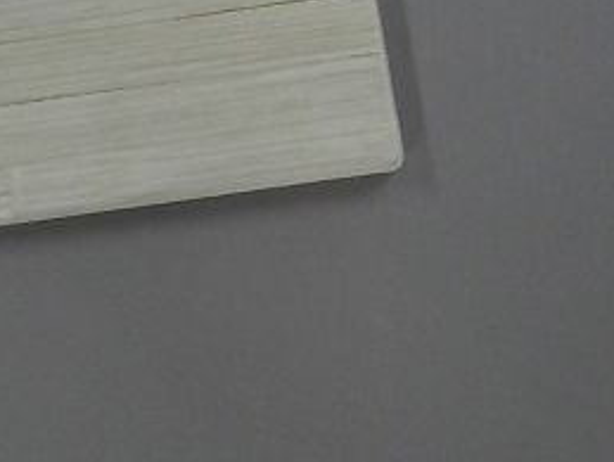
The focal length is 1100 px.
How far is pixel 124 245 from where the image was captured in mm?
399

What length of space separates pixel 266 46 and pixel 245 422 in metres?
0.13

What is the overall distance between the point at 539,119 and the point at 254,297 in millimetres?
120

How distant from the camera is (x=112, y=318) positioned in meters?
0.40

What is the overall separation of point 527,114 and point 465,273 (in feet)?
0.20

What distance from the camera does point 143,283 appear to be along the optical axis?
39.9 centimetres

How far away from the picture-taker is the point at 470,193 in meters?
0.41

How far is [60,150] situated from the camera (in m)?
0.38

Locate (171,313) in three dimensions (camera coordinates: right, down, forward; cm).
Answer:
(-4.9, 3.0, 39.9)

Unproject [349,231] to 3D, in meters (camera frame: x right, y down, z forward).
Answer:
(0.015, 0.000, 0.403)

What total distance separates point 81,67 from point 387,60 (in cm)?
11.1

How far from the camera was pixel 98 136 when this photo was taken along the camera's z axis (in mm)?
384

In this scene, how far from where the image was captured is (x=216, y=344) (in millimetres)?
400

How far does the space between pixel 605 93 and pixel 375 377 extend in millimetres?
131

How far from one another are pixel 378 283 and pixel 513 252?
49mm

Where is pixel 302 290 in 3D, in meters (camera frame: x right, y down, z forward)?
(-0.002, 0.021, 0.402)

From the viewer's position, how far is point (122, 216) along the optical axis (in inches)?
15.72

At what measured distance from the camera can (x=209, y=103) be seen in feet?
1.27
